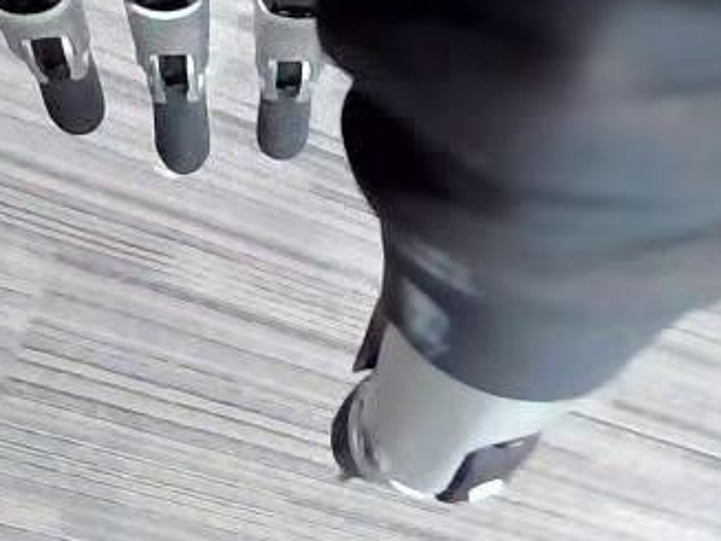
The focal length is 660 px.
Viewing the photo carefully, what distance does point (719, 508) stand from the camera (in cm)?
70.1

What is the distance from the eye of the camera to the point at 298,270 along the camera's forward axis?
0.536 metres

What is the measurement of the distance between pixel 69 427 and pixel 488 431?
42.7 centimetres

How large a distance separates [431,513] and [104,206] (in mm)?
364

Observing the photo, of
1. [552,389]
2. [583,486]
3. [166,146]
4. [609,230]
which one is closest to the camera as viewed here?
[609,230]

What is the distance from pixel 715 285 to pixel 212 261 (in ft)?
1.473

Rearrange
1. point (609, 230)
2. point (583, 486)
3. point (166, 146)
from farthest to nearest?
point (583, 486), point (166, 146), point (609, 230)

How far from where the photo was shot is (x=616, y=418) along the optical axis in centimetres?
66.4

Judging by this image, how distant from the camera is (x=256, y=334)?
0.517 meters

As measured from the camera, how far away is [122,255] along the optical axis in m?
0.472

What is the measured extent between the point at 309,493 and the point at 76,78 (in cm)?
44.3

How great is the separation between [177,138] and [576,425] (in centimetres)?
55.2

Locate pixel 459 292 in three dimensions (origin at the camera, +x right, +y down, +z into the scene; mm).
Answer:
(10, 2, 74)

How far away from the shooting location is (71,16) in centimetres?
12.2

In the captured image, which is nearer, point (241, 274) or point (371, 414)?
point (371, 414)

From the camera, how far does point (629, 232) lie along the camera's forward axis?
0.228ft

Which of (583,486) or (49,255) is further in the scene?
(583,486)

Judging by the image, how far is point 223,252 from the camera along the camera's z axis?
1.675 feet

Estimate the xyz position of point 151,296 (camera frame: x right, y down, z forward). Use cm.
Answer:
(-15.6, 2.1, 48.2)

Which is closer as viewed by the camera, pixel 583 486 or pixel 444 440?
pixel 444 440

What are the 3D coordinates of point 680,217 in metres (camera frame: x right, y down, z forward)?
(0.030, -0.005, 0.069)

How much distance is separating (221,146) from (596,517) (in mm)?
465

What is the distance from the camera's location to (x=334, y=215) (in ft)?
1.817
